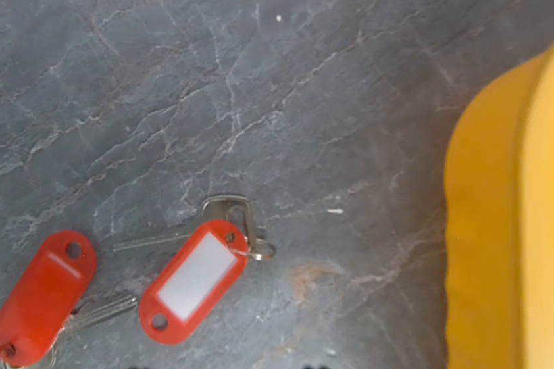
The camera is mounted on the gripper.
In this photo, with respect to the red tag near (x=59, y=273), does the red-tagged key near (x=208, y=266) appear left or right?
right
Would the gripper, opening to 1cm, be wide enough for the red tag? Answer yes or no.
no
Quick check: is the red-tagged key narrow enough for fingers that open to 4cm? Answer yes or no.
yes
